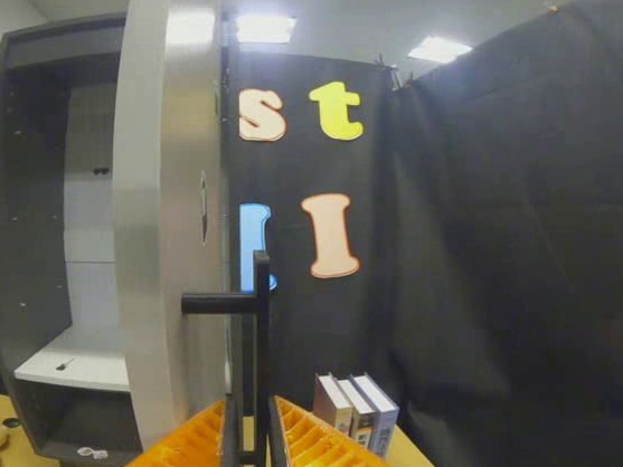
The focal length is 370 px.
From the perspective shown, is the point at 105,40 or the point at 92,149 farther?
the point at 92,149

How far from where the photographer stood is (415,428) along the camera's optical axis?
3.156ft

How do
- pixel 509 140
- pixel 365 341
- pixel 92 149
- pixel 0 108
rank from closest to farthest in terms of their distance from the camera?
1. pixel 0 108
2. pixel 92 149
3. pixel 509 140
4. pixel 365 341

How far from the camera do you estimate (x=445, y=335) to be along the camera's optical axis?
0.978 m

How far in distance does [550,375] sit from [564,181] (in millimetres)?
494

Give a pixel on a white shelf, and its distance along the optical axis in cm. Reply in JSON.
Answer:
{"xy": [81, 360], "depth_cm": 19.5}

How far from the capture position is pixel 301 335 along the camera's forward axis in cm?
110.4

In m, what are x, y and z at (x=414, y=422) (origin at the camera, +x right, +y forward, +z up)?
(0.348, 0.973, -0.665)

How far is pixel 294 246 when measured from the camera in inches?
44.99

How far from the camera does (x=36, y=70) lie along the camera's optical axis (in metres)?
0.183

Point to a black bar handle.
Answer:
(260,321)

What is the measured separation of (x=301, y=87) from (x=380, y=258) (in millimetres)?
752

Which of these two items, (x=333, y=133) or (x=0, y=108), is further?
(x=333, y=133)

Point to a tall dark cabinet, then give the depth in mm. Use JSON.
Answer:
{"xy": [36, 254], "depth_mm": 205}

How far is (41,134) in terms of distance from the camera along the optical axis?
0.680 feet

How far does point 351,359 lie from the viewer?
3.701ft

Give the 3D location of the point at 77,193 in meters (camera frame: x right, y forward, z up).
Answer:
(-0.190, 0.256, 0.040)

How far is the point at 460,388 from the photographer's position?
88.9 cm

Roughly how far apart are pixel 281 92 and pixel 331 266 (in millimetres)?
722

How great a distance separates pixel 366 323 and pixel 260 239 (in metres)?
0.463
